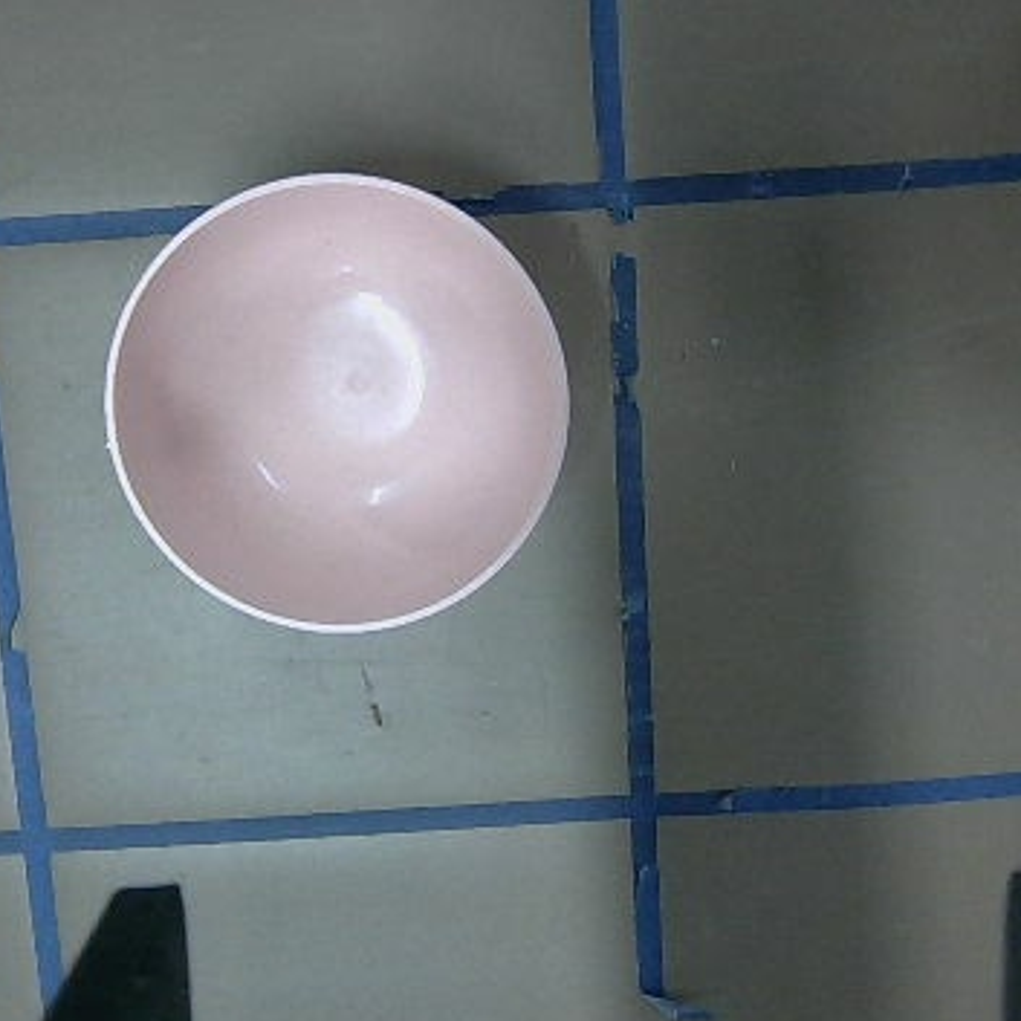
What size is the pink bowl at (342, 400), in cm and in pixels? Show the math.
Physical size ~ 15.1 cm
Opposite edges: (173, 240), (498, 565)
Size in the image = sqrt((498 - 173)**2 + (565 - 240)**2) = 460 px
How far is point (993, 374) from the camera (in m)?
0.50
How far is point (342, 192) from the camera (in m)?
0.43
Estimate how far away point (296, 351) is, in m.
0.49
